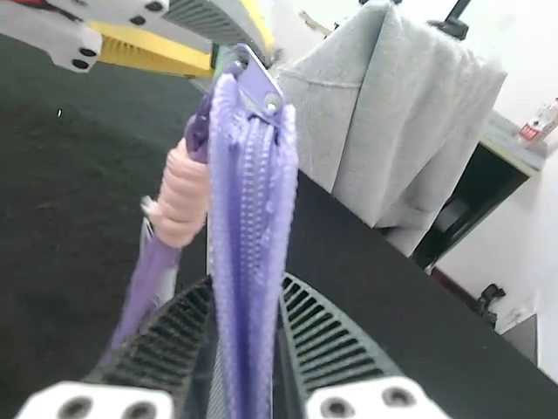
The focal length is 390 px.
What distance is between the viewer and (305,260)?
17.24 inches

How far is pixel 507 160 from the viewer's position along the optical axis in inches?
48.90

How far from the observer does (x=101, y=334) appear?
0.951 feet

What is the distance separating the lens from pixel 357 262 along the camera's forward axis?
47.5cm

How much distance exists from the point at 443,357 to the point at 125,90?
514 mm

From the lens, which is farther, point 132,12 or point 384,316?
point 384,316

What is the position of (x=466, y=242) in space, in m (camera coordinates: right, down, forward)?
(0.742, 0.143, 1.527)

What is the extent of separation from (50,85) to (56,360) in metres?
0.357

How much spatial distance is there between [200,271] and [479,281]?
54.46 inches

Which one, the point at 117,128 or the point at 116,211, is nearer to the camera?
the point at 116,211

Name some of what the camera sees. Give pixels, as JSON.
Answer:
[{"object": "pouch", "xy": [248, 243]}]

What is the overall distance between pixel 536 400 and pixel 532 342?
739mm

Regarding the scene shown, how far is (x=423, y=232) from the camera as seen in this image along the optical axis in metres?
0.818

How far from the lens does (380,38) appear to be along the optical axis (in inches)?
19.33

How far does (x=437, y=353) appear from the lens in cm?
41.6

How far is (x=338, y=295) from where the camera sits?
0.420 m

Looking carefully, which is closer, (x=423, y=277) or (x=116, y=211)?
(x=116, y=211)

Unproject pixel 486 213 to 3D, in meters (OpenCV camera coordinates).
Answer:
(0.779, 0.030, 1.447)
